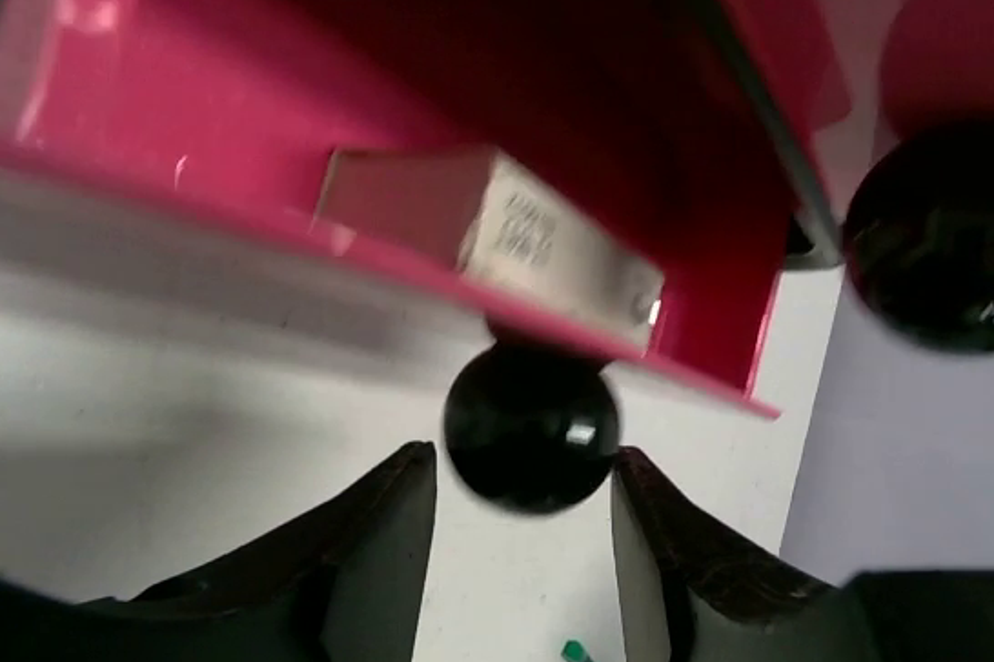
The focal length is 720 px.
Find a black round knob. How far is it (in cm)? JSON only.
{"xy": [974, 231], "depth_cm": 8.7}
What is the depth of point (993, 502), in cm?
72.6
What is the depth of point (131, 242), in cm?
15.4
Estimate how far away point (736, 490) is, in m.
0.59
